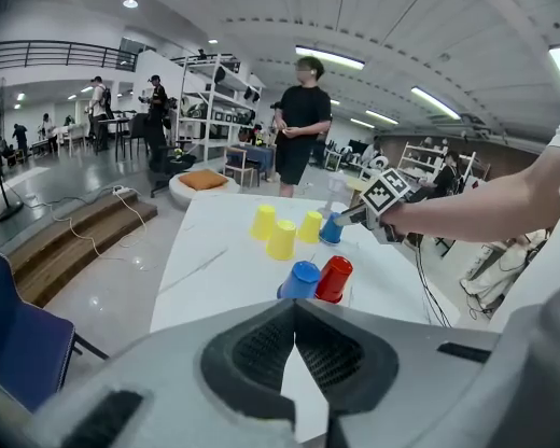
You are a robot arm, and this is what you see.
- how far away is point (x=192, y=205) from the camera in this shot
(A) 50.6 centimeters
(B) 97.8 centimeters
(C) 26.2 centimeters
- A
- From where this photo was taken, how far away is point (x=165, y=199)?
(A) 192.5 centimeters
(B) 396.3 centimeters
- A
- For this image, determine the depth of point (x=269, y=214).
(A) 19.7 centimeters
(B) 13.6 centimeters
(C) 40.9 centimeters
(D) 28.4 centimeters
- C
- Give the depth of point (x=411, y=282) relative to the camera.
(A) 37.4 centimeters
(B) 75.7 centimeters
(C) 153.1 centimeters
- A
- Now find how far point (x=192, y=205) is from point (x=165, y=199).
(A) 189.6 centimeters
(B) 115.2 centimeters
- A
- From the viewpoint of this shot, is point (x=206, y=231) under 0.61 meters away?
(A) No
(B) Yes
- B
